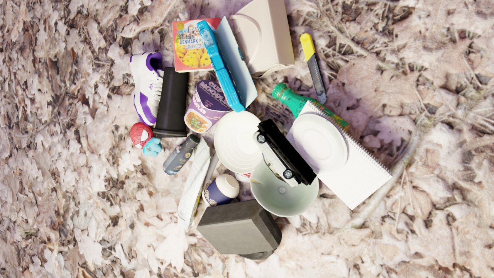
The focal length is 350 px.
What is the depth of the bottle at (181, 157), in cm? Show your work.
Edges: (197, 135), (166, 173)
Actual span ~ 15.4 cm
Span in the image = sqrt((197 - 166)**2 + (173 - 135)**2) = 49 px
Depth = focal length * actual span / span in the image = 350 * 15.4 / 49 = 110.0 cm
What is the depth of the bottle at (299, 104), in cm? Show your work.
Edges: (272, 91), (347, 130)
Actual span ~ 21.3 cm
Span in the image = sqrt((347 - 272)**2 + (130 - 91)**2) = 85 px
Depth = focal length * actual span / span in the image = 350 * 21.3 / 85 = 87.7 cm
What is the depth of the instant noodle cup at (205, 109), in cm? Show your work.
Edges: (184, 122), (221, 90)
Actual span ~ 14.1 cm
Span in the image = sqrt((221 - 184)**2 + (122 - 90)**2) = 49 px
Depth = focal length * actual span / span in the image = 350 * 14.1 / 49 = 100.7 cm
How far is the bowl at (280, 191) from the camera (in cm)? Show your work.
Edges: (250, 176), (316, 197)
Actual span ~ 18.4 cm
Span in the image = sqrt((316 - 250)**2 + (197 - 176)**2) = 69 px
Depth = focal length * actual span / span in the image = 350 * 18.4 / 69 = 93.3 cm
